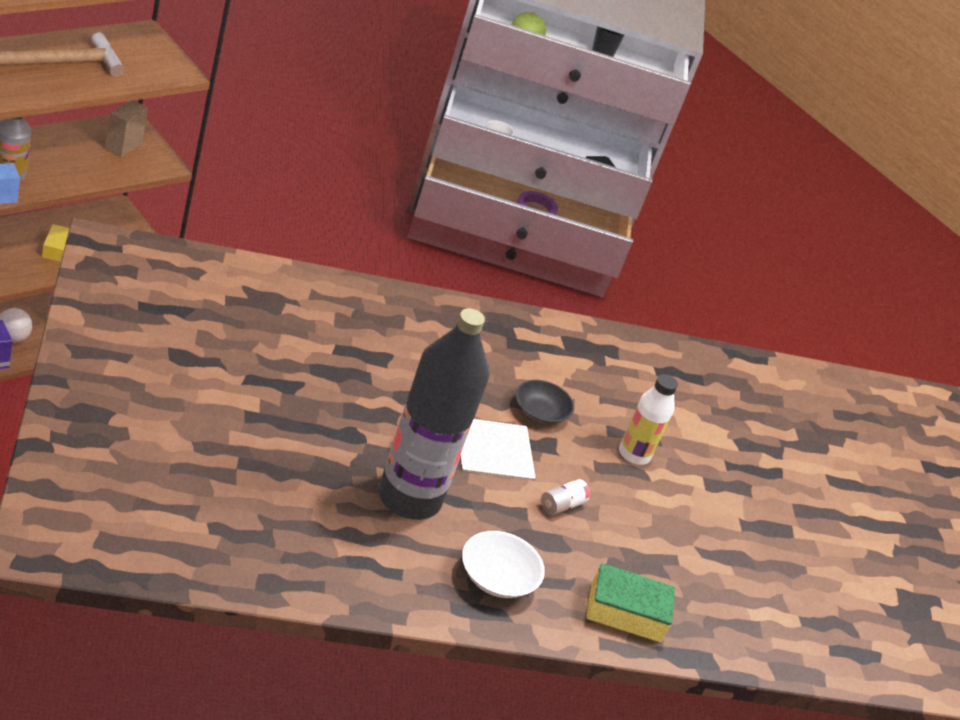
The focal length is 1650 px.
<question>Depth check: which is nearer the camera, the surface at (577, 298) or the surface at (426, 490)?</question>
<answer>It's the surface at (426, 490).</answer>
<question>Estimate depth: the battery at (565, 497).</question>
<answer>Roughly 2.21m from the viewpoint.</answer>
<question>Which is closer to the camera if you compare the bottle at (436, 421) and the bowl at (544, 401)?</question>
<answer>That would be the bottle.</answer>
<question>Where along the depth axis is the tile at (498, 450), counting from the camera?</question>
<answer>Close to 2.28m.</answer>
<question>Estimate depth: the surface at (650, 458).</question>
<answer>It's about 2.35m away.</answer>
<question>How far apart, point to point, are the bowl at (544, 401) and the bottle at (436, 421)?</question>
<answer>Looks like 0.39m.</answer>
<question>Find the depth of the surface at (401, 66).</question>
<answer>The camera is 4.75m from the surface at (401, 66).</answer>
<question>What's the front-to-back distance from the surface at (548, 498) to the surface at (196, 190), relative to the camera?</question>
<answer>Roughly 1.82m farther from the camera.</answer>
